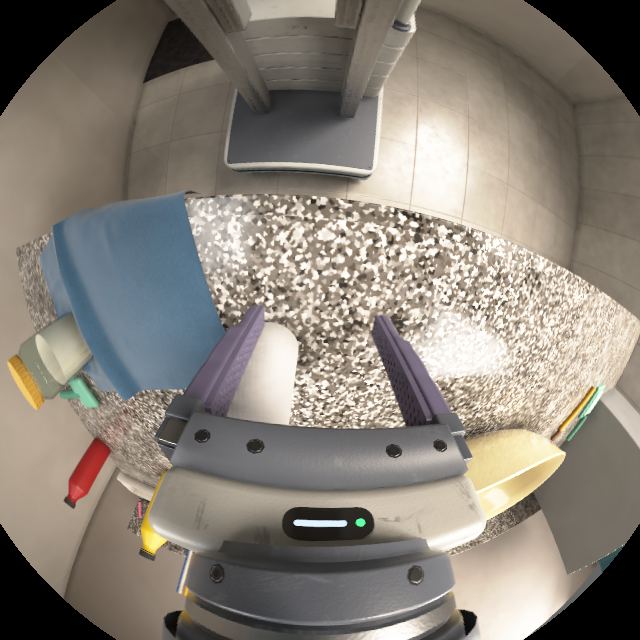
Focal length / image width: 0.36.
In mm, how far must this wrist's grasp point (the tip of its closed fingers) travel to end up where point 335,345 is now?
61

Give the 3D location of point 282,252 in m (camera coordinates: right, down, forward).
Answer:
(-0.031, -0.056, 0.183)

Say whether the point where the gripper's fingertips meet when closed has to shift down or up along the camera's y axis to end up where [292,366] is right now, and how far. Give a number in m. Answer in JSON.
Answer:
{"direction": "down", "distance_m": 0.037}

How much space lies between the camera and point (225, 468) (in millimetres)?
44

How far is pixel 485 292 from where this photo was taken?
197 millimetres

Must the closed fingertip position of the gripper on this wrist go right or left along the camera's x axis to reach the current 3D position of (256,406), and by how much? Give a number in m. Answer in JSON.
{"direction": "left", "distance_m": 0.035}

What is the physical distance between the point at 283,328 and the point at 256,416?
0.103m

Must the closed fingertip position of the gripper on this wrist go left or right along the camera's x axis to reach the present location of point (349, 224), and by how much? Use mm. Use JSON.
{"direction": "right", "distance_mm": 24}

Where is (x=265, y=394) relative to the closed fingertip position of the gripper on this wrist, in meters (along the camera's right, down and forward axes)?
(-0.032, 0.044, -0.040)

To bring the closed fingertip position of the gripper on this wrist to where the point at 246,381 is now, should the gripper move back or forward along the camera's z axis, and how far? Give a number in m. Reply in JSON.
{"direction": "back", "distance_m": 0.036}

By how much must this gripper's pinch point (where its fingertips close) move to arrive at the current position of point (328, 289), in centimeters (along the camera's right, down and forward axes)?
(0.8, -2.7, 3.0)

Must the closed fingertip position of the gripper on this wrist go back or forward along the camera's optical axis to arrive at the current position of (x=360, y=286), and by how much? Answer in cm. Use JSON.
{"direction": "forward", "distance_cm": 2.8}

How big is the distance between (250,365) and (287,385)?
29 mm

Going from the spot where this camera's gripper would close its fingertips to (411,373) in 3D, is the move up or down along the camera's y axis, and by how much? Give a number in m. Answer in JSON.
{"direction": "down", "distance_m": 0.026}

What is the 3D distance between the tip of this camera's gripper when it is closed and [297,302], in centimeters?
4.3

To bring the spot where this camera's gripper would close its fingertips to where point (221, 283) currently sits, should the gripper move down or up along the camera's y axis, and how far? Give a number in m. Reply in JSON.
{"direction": "up", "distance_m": 0.034}

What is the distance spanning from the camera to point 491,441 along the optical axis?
26.2cm

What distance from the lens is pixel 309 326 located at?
0.213m

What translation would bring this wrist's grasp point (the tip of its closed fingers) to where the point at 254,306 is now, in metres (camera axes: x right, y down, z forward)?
(-0.046, -0.010, -0.010)
